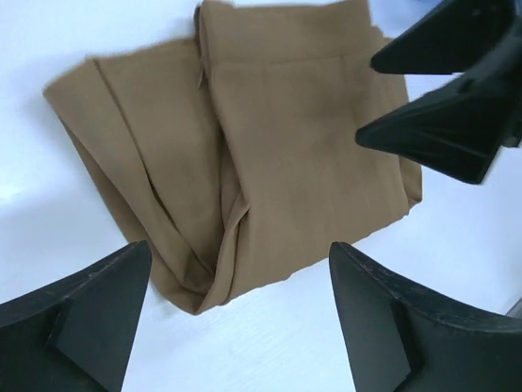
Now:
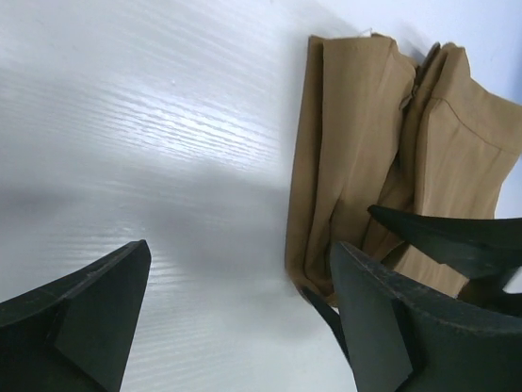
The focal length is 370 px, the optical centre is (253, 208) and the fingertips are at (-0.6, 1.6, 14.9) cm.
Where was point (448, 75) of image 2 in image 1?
[212, 33]
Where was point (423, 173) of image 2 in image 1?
[232, 140]
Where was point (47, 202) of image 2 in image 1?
out of view
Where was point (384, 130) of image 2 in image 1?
[177, 125]
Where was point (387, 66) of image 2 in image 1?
[113, 78]
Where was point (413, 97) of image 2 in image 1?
[203, 70]
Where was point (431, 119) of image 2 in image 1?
[214, 87]
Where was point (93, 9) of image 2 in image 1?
out of view
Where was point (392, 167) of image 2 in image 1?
[219, 144]
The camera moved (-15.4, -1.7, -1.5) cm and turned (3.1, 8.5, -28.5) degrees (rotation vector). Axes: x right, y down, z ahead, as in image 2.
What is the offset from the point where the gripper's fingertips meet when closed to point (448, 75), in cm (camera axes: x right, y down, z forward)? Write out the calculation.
Match in image 1: (212, 33)
Lens distortion: small
Without the rotation = (212, 33) rotated by (-3.1, -8.5, 28.5) degrees = (243, 43)
Disparity in x = 243 - 448 = -205 px
Pixels from centre = 243 - 253 = -10 px
Depth = (focal length × move right - pixels from centre × move ahead) / disparity = (370 × (-15.4) - (-10) × (-1.5)) / (-205) = (-5698 - 15) / (-205) = -5713 / (-205) = 27.9 cm
Right of the camera ≈ 14.9 cm
Down from the camera ≈ -10.2 cm
Offset = (right, down, depth) - fingertips = (14.9, -10.2, 27.9) - (-0.6, 1.6, 14.9) = (15.5, -11.8, 13.0) cm
Would the fingertips close on that exact spot? no
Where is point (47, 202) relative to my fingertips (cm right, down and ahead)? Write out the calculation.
Match in image 1: out of view, so can't triangulate
Estimated depth ≈ 16.4 cm
Right of the camera = (x - centre x) × depth / focal length = (47 - 253) × 16.4 / 370 = -9.1 cm
Down from the camera = (y - centre y) × depth / focal length = (202 - 208) × 16.4 / 370 = -0.3 cm
Offset = (right, down, depth) - fingertips = (-9.1, -0.3, 16.4) - (-0.6, 1.6, 14.9) = (-8.5, -1.9, 1.5) cm
Would the fingertips close on that exact spot? no
